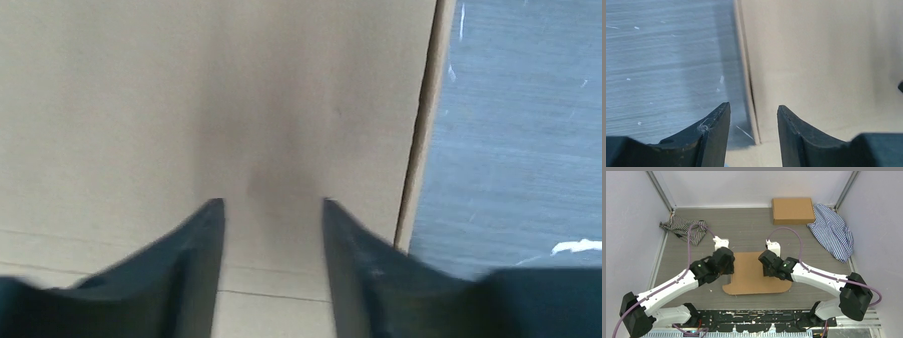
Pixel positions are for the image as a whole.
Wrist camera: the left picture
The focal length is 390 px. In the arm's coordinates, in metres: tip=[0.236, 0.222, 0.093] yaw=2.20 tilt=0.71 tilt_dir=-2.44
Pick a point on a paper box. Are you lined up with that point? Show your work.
Paper box: pixel (162, 64)
Going straight down, the gripper lands at: (279, 173)
Gap right in the picture: about -0.063 m
Gap up in the picture: about 0.058 m
Picture right, in the arm's axes = (cos(yaw), sin(yaw)) = (cos(2.20), sin(2.20)) = (-0.589, 0.808)
Picture up, in the arm's axes = (-sin(yaw), cos(yaw)) = (-0.808, -0.589)
Move = gap right * picture right + gap up * picture up = -0.063 * (-0.589, 0.808) + 0.058 * (-0.808, -0.589) = (-0.010, -0.085) m
Goal = tip + move = (0.236, 0.222) + (-0.010, -0.085) = (0.226, 0.137) m
Distance to move = sqrt((-0.010)^2 + (-0.085)^2) = 0.086 m
Lined up (within 0.02 m)? 0.086 >= 0.02, so no
